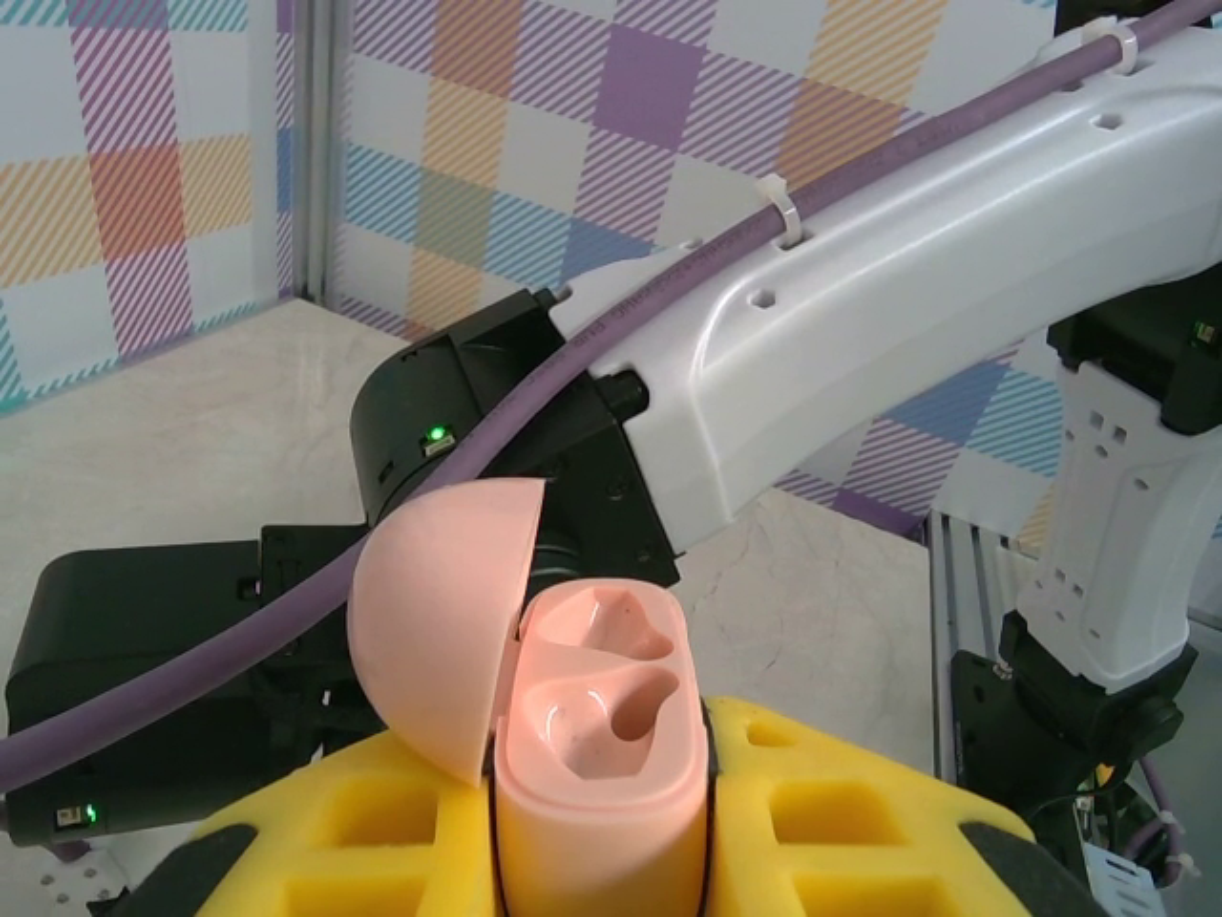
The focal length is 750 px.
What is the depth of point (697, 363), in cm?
15.9
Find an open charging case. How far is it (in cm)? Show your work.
Location: (594, 734)
Opposite edges: (450, 774), (684, 619)
Apparent span = √((684 - 450)² + (774 - 619)²) = 281 px
True span ≈ 3.1 cm
Distance = focal length · true span / apparent span = 750 · 3.1 / 281 = 8.3 cm
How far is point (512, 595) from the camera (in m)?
0.078
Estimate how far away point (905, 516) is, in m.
0.773
